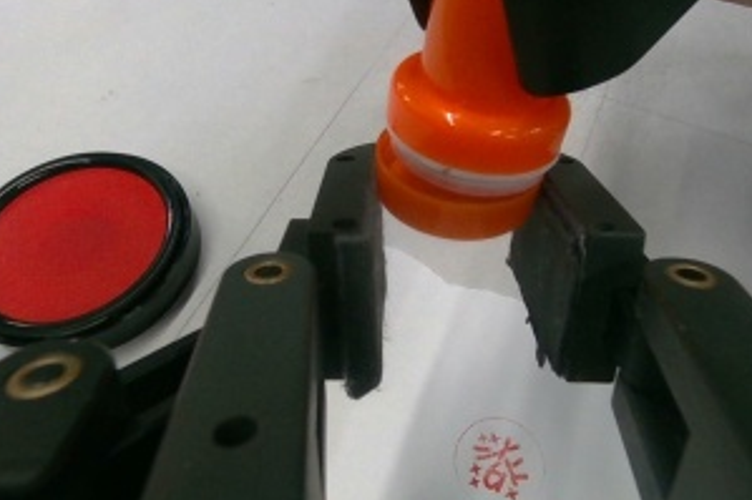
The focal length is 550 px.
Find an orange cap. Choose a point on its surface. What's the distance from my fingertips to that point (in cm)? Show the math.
Where the fingertips would meet: pixel (436, 220), depth ≈ 10.8 cm
Orange cap: pixel (469, 141), depth ≈ 8.1 cm
Forward = object depth - fingertip depth = 8.1 - 10.8 = -2.7 cm
Right of the fingertips ≈ 0.4 cm
Down from the fingertips ≈ -1.0 cm
Distance = sqrt(forward^2 + right^2 + down^2) = sqrt((-2.7)^2 + 0.4^2 + (-1.0)^2) = 2.9 cm
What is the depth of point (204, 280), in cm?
17.3
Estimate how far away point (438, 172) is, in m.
0.085
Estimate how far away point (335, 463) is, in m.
0.144
